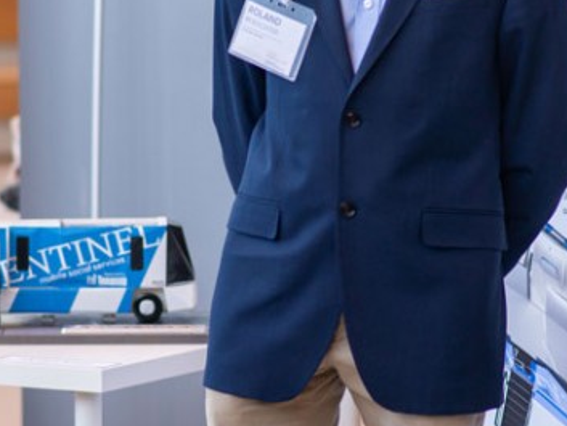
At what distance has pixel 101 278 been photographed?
14.5 ft

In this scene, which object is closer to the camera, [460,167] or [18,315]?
[460,167]

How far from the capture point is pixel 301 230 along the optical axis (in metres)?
3.51

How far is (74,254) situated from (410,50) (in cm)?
113

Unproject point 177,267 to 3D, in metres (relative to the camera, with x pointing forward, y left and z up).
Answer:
(4.45, 0.17, -0.09)

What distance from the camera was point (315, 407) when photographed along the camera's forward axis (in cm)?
364

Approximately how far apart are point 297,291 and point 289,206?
110 mm

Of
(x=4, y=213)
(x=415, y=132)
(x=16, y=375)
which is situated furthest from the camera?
(x=4, y=213)

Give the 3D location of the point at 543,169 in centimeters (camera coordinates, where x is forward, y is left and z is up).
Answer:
(355, -34, 6)

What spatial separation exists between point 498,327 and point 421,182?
0.25 m

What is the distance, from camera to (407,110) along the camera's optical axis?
11.3 feet

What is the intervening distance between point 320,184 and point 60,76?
212cm

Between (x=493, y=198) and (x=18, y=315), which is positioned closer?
(x=493, y=198)

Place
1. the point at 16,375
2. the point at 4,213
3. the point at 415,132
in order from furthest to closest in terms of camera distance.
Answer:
the point at 4,213
the point at 16,375
the point at 415,132

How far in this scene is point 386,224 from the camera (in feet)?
11.3

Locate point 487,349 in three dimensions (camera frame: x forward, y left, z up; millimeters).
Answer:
(3524, -262, -176)

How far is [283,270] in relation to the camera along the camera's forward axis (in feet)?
11.5

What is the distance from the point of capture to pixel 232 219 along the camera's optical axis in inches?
143

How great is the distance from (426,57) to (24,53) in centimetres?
232

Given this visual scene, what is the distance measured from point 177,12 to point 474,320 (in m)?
1.77

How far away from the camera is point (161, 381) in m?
5.25

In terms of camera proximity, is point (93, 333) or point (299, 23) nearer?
point (299, 23)

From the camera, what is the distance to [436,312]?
11.4 feet
